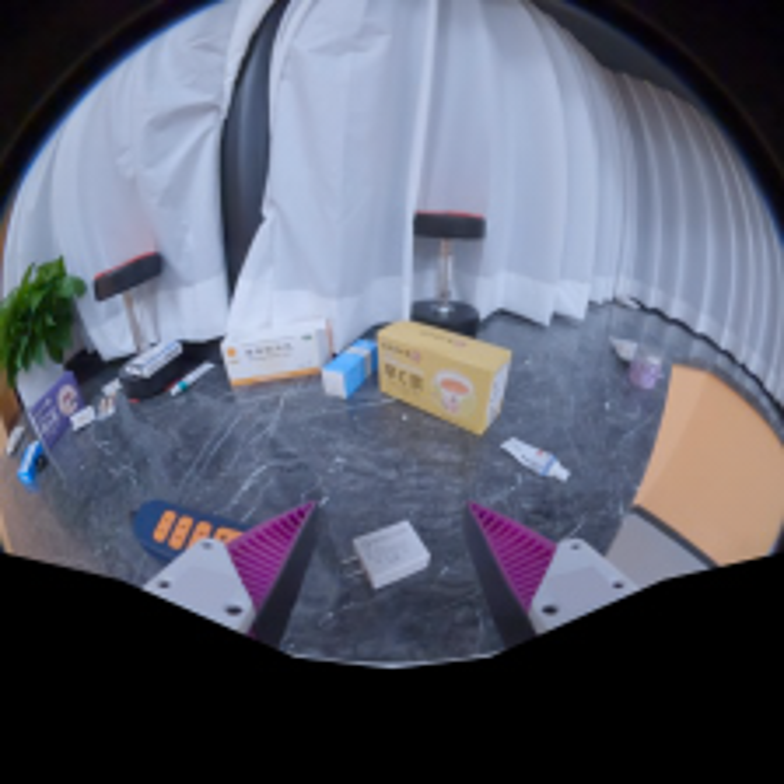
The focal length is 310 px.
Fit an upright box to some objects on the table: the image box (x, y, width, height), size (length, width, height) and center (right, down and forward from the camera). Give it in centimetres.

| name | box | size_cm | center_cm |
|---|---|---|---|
| white power adapter | [354, 522, 76, 66] | [5.3, 4.4, 2.8] | [-0.2, 14.1, 23.3] |

